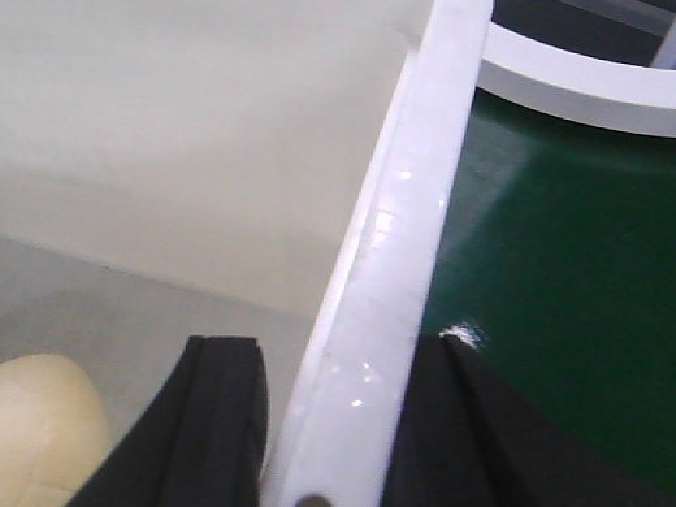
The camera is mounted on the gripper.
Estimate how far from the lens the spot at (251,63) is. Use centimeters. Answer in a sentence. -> Looking through the camera, the spot at (251,63) is about 18.2 centimeters away.
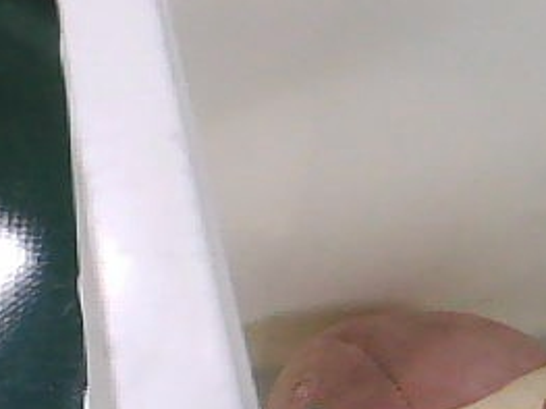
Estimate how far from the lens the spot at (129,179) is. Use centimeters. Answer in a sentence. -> Looking through the camera, the spot at (129,179) is about 11.6 centimeters away.
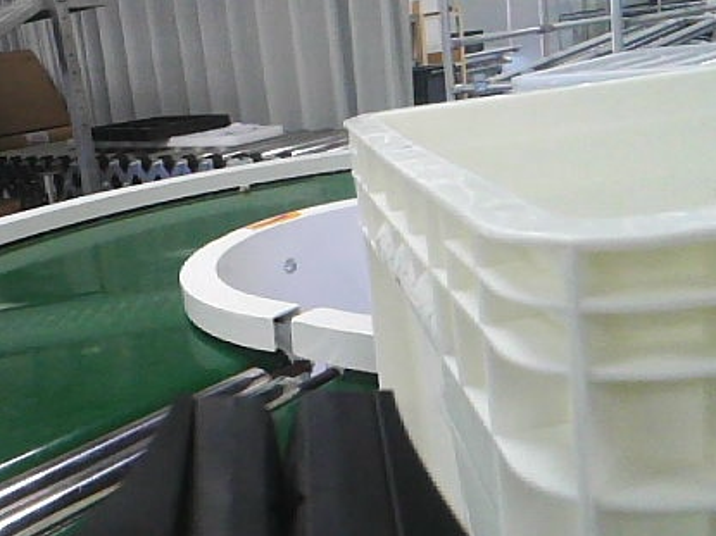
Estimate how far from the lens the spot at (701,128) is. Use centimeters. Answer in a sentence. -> Looking through the camera, the spot at (701,128) is about 42.3 centimeters away.
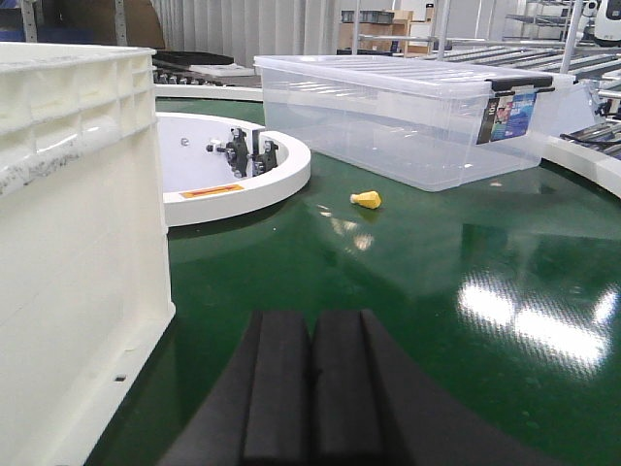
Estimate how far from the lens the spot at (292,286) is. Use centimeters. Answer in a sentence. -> Looking through the camera, the spot at (292,286) is about 47.6 centimeters away.
